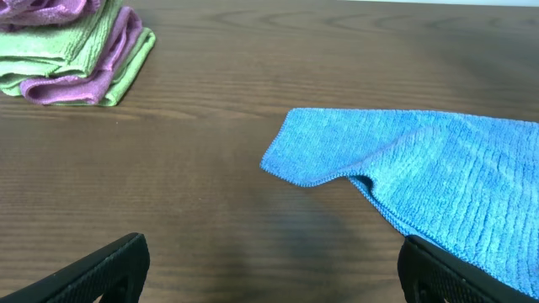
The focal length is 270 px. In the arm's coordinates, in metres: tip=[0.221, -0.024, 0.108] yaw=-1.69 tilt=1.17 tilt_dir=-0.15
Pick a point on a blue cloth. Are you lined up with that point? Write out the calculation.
Blue cloth: at (440, 167)
Where the gripper would land if it went straight down: below the image
Gap right in the image ≈ 0.175 m
Gap up in the image ≈ 0.129 m
Image right, in the arm's axes = (cos(yaw), sin(yaw)) = (cos(-1.69), sin(-1.69)) = (-0.119, -0.993)
Image up, in the arm's axes = (-sin(yaw), cos(yaw)) = (0.993, -0.119)
Move = gap right × image right + gap up × image up = 0.175 × (-0.119, -0.993) + 0.129 × (0.993, -0.119) = (0.107, -0.189) m
Target = tip + move = (0.221, -0.024) + (0.107, -0.189) = (0.328, -0.213) m
Length of the move = √(0.107² + (-0.189)²) = 0.217 m
Lined up (within 0.02 m)? 0.217 ≥ 0.02, so no
